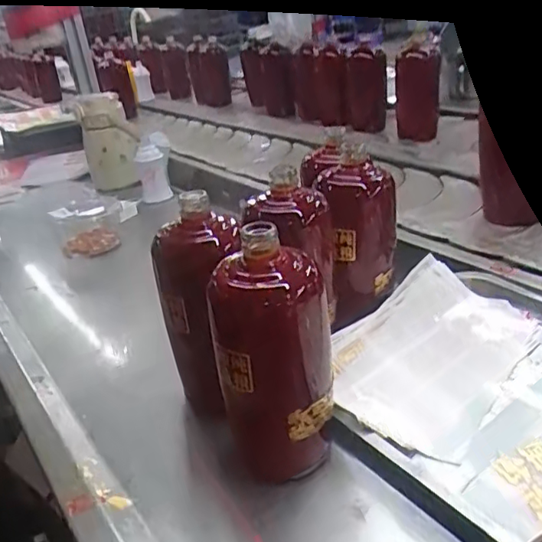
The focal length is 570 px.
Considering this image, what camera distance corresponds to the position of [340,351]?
0.530m

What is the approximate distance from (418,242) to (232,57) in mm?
1780

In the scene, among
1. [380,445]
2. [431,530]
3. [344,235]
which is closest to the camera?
[431,530]

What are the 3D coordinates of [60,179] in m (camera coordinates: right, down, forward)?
(-0.475, -0.207, 1.283)

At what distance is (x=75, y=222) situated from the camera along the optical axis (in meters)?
0.894

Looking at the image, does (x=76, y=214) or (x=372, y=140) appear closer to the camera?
(x=76, y=214)

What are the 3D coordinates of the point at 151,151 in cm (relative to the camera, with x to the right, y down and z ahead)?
(-23.6, -23.8, 112.4)

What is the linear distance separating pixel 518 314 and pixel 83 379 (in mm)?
1110

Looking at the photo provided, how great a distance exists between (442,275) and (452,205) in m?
0.243

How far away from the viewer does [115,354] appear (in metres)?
1.363

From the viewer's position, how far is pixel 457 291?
23.57 inches

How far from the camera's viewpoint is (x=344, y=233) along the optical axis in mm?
565

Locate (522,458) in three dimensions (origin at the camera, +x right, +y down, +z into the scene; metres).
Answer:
(0.187, 0.140, 0.422)

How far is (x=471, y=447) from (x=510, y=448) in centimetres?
2.8

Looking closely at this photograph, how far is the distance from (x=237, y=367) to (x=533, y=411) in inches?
9.99

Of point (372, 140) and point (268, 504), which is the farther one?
point (372, 140)

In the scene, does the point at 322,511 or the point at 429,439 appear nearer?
the point at 322,511

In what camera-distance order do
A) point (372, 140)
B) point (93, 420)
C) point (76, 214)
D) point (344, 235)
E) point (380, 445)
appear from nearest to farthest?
point (380, 445)
point (344, 235)
point (76, 214)
point (372, 140)
point (93, 420)

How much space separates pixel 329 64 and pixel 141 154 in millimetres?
548

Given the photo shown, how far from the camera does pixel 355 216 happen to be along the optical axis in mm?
573

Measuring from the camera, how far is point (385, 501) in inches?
15.94

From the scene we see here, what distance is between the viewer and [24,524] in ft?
3.666

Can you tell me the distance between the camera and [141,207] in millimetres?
1070
